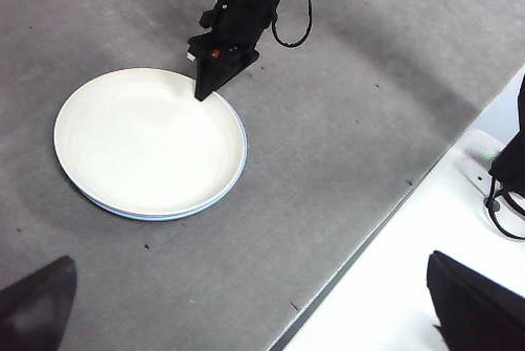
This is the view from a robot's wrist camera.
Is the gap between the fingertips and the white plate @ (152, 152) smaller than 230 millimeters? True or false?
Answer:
False.
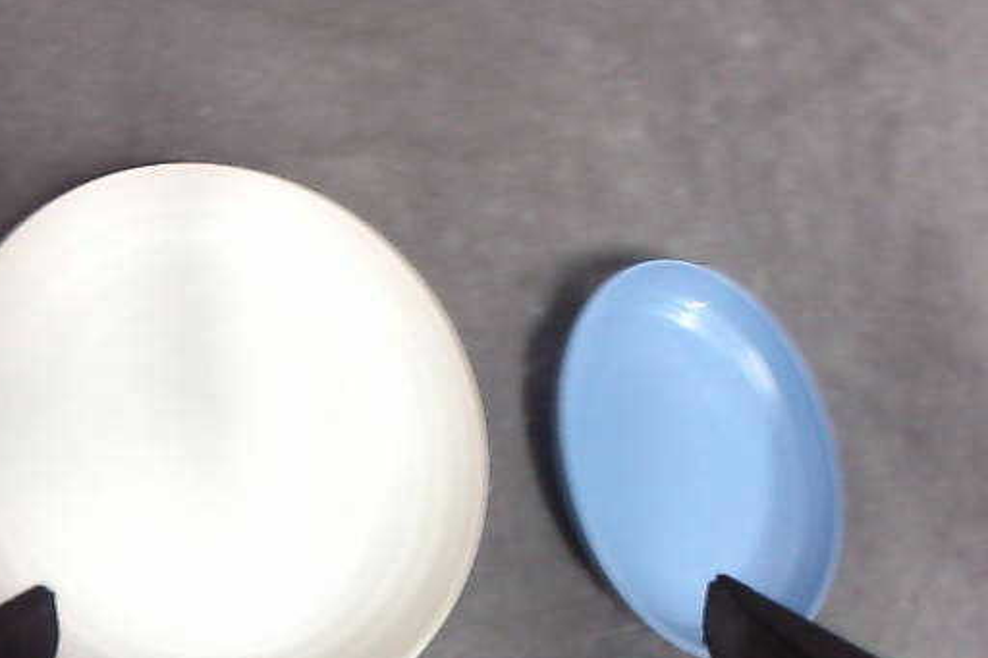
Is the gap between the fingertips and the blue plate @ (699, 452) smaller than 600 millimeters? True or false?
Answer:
True.
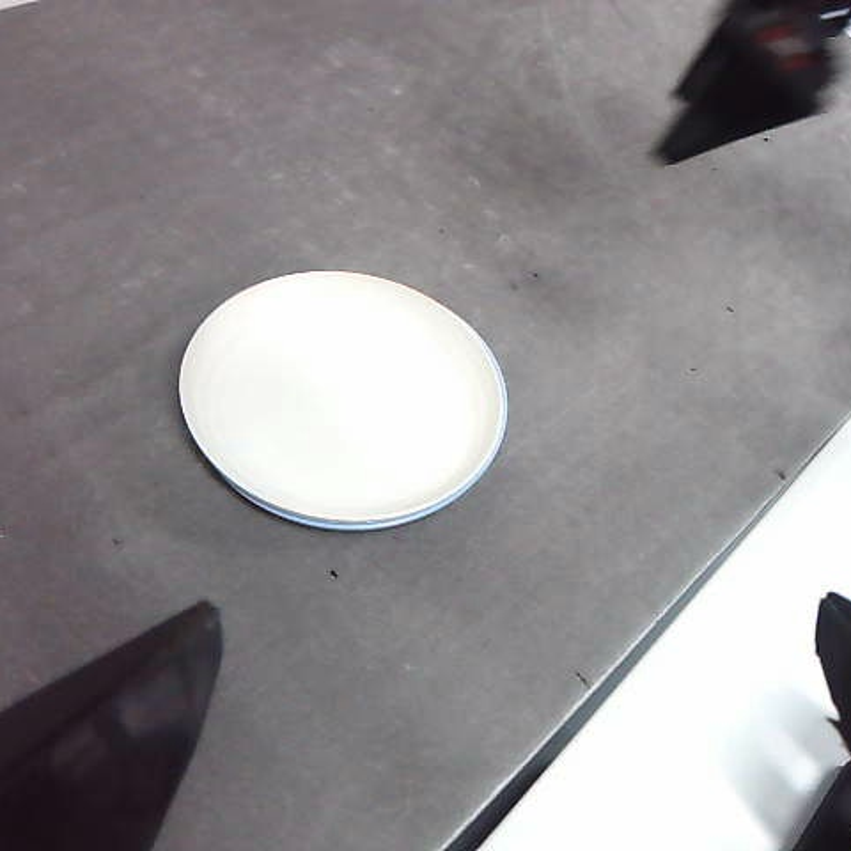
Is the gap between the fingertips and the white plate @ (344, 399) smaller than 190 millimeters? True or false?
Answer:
False.
